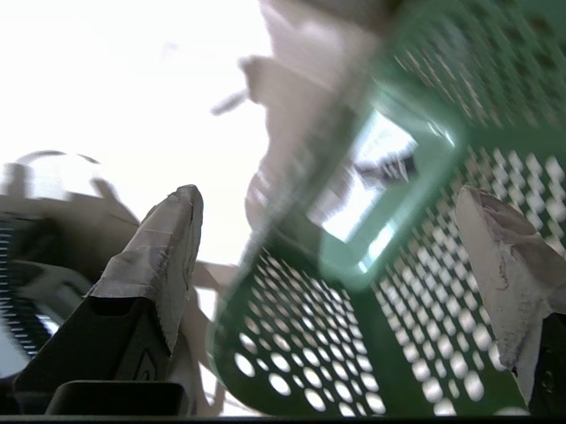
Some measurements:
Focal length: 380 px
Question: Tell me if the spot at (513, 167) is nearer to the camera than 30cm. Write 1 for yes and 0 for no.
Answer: 0

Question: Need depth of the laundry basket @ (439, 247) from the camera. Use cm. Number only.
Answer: 52.1

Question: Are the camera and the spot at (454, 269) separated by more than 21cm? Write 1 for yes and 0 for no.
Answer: 1

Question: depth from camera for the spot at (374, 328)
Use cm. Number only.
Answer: 54.0

